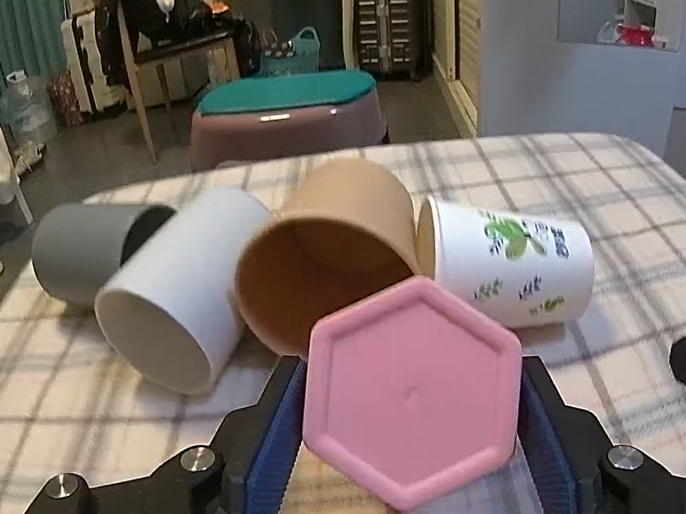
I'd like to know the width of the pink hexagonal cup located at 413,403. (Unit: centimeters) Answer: about 4.7 cm
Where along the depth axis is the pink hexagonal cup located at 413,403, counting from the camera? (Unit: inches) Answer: about 3.9 in
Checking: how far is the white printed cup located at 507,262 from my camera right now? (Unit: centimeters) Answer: about 21.1 cm
